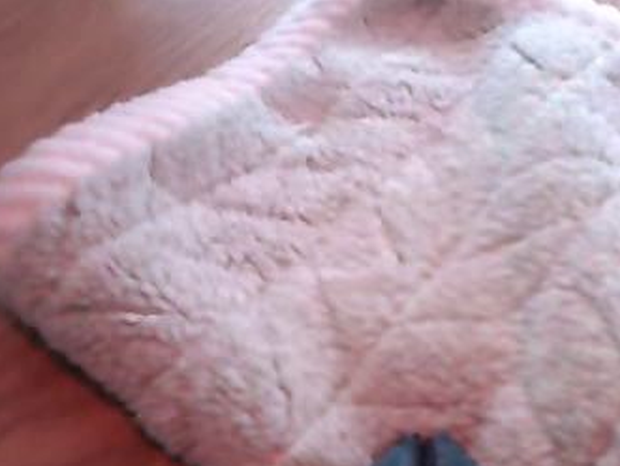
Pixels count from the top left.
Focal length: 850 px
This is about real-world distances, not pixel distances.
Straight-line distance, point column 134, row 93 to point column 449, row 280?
~9.2 centimeters
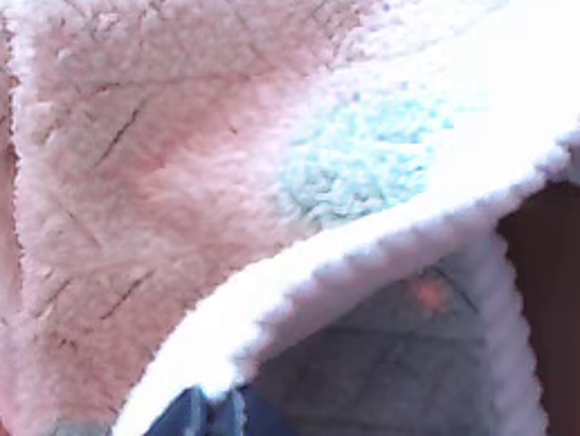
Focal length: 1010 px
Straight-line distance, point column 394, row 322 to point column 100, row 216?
~6.7 centimeters
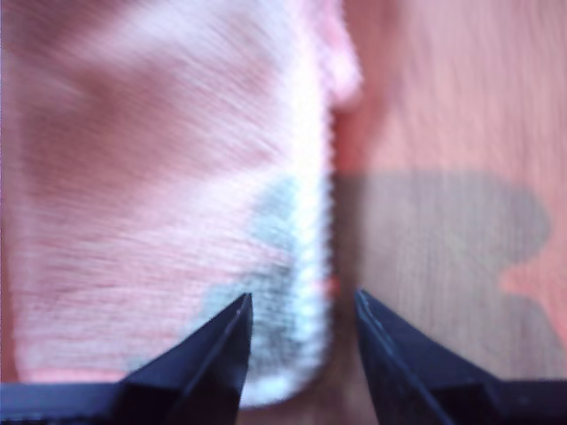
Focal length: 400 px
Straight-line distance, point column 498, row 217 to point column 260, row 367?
~9.0 centimeters
